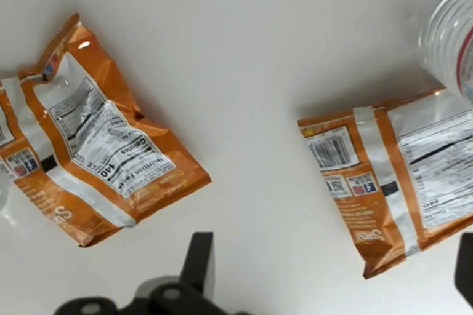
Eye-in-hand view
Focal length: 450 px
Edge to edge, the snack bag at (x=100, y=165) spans 145 millimetres.
